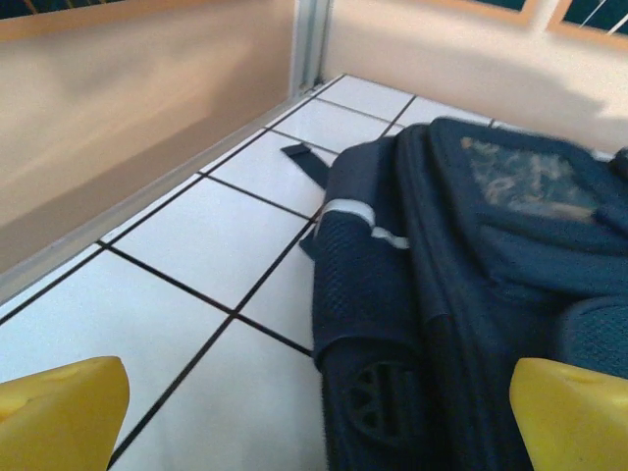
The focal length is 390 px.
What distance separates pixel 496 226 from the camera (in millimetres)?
185

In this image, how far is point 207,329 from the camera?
21.2cm

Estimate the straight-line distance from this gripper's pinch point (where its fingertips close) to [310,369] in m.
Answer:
0.11

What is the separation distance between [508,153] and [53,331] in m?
0.29

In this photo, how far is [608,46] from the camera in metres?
0.40

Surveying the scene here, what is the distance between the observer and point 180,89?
1.157 feet

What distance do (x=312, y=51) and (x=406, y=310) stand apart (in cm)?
45.4

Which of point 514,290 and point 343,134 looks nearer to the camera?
point 514,290

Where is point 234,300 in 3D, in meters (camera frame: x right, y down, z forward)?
(-0.046, 0.037, 0.228)

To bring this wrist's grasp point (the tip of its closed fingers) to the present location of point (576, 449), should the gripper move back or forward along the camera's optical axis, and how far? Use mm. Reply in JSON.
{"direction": "back", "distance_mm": 21}

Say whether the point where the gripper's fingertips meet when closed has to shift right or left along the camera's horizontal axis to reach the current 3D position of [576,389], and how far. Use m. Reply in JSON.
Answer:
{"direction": "right", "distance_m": 0.049}

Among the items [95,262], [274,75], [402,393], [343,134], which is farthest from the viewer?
[274,75]

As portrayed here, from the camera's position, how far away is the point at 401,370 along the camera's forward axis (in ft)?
0.49

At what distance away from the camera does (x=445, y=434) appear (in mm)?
132

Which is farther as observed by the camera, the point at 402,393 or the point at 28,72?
the point at 28,72

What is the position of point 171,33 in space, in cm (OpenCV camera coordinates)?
(-11.9, -17.2, 32.4)

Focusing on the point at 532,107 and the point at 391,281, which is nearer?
the point at 391,281

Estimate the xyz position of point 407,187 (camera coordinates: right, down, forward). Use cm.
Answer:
(5.5, -2.9, 22.3)

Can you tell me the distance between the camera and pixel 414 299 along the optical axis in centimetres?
17.4

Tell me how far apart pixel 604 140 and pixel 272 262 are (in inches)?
16.70

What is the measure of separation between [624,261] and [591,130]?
343 millimetres

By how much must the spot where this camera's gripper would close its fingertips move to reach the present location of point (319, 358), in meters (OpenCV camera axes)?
(0.002, 0.016, 0.066)

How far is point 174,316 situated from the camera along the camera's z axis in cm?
21.5

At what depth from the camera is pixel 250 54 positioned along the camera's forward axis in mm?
429

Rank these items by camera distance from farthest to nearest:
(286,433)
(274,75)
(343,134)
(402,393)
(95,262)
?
(274,75), (343,134), (95,262), (286,433), (402,393)

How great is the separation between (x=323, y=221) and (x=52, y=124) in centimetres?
20.4

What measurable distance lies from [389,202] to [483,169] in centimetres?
6.2
